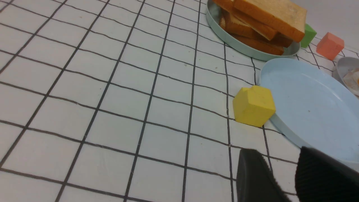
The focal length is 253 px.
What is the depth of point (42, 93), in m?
0.242
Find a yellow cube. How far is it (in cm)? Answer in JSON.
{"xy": [254, 106], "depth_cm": 28.4}
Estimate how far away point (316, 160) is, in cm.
10.2
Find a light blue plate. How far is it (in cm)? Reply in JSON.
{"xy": [308, 98], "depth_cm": 38.6}
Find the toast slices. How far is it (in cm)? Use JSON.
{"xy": [269, 17], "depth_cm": 37.7}
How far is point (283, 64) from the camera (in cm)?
40.5
